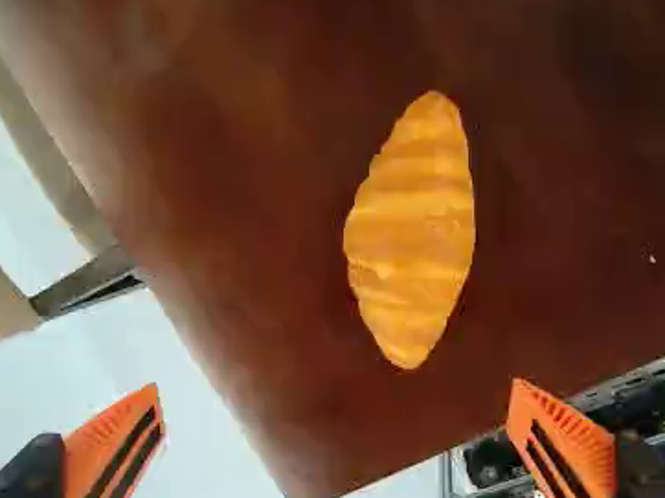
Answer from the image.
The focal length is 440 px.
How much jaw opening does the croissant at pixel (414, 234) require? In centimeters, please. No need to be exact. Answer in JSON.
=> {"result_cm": 7}
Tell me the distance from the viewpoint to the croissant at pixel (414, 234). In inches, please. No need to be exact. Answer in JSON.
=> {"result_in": 8}
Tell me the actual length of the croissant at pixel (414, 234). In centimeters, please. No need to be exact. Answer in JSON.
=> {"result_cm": 14}
